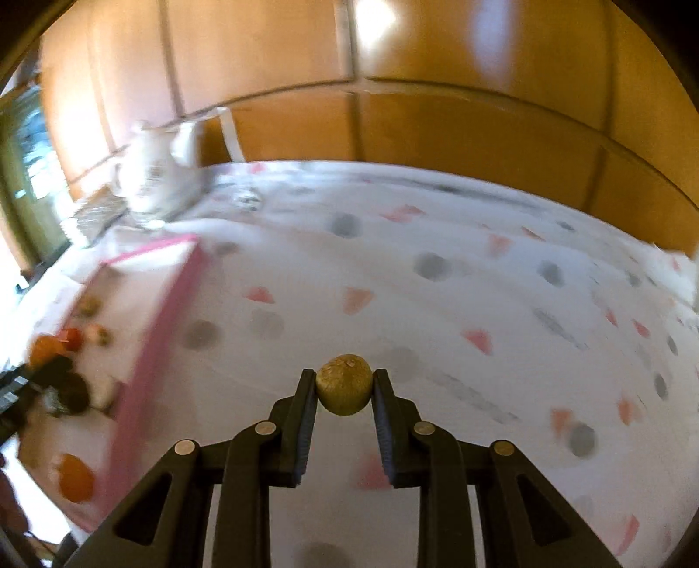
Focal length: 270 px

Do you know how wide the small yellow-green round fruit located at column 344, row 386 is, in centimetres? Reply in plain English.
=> Close to 2.3 cm.
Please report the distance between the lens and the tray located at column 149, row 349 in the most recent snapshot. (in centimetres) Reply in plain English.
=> Its depth is about 16.1 cm.
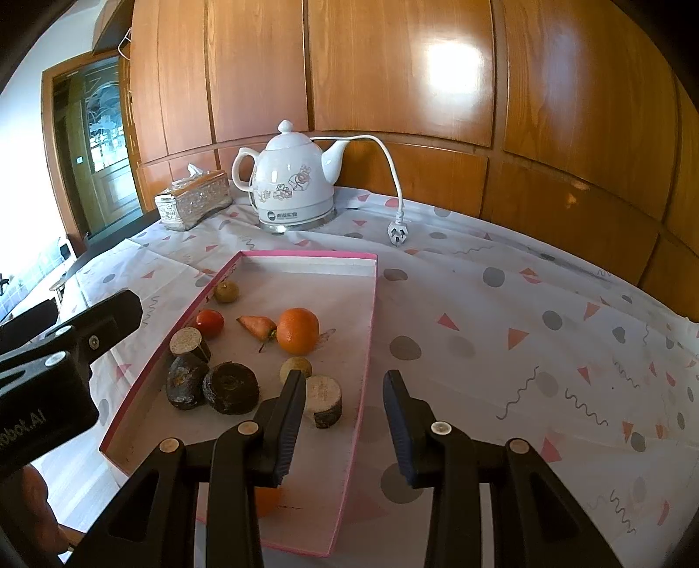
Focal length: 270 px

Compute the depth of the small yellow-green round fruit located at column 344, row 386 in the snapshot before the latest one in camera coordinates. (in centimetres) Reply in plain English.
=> About 10.5 cm from the camera.
